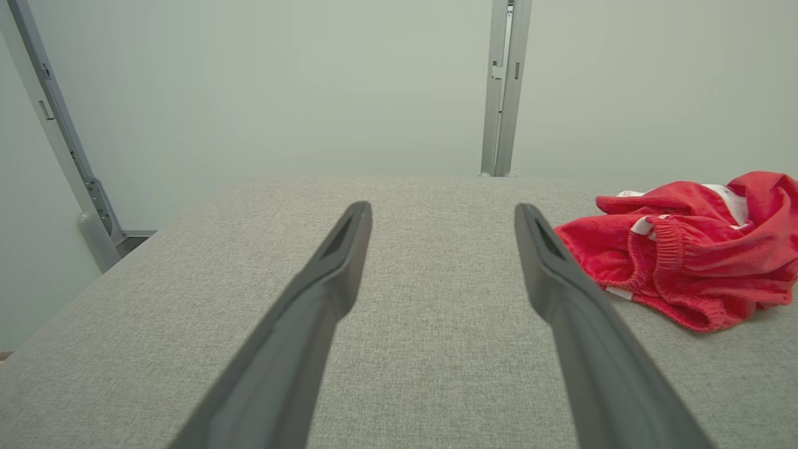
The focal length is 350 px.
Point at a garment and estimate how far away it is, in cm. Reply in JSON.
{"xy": [698, 250], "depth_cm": 25.0}
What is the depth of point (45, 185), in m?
0.59
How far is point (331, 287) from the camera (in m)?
0.08
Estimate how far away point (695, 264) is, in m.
0.26
